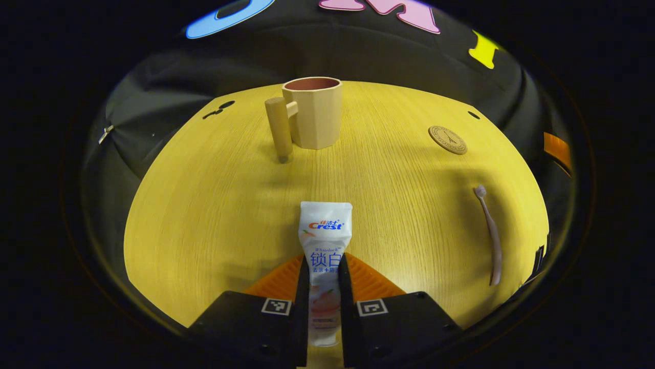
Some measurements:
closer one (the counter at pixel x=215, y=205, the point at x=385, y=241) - the point at x=385, y=241
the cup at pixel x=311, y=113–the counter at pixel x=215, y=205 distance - 18.1 cm
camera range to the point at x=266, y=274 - 13.1 cm
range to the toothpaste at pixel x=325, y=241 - 12.5 cm
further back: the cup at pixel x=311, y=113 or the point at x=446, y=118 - the point at x=446, y=118
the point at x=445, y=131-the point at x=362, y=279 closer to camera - the point at x=362, y=279
